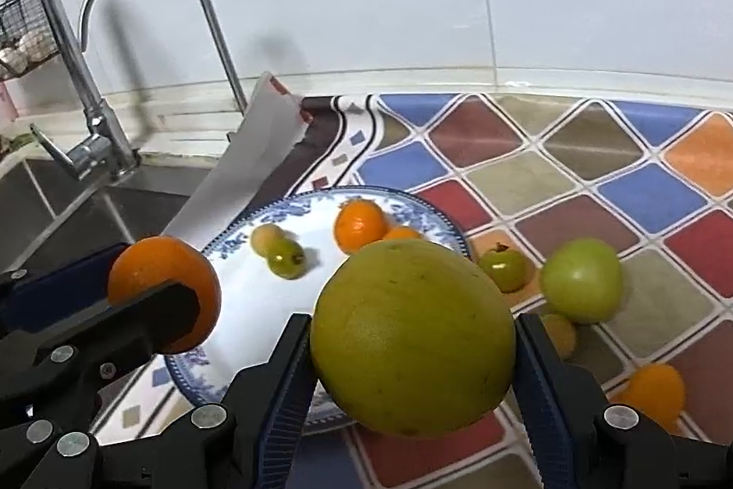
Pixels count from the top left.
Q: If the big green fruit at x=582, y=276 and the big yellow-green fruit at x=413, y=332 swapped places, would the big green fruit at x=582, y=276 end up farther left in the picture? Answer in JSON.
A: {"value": "yes"}
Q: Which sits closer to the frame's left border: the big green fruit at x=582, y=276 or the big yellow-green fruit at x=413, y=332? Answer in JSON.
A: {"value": "the big yellow-green fruit"}
